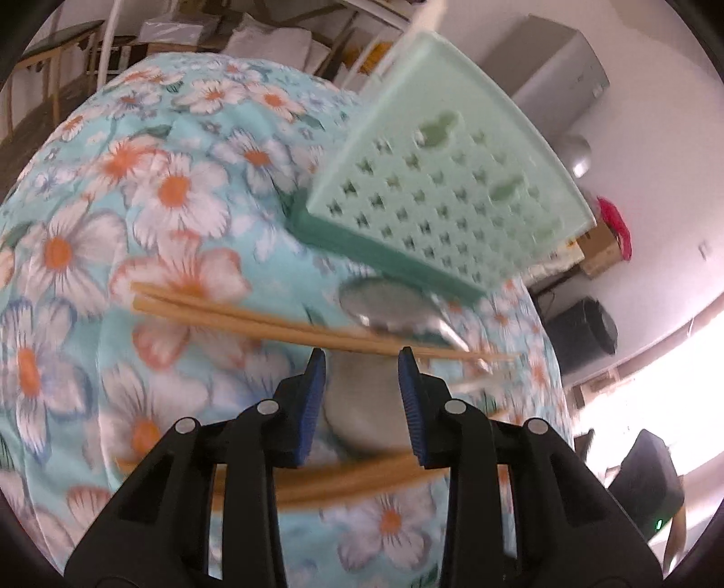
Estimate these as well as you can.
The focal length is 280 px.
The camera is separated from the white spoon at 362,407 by 12 cm.
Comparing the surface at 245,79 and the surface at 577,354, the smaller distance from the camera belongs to the surface at 245,79.
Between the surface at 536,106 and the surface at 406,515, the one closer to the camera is the surface at 406,515.
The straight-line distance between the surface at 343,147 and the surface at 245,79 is 19 cm.
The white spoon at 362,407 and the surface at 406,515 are 7 cm apart.
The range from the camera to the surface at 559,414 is 25 cm.
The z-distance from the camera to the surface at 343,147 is 13 cm.
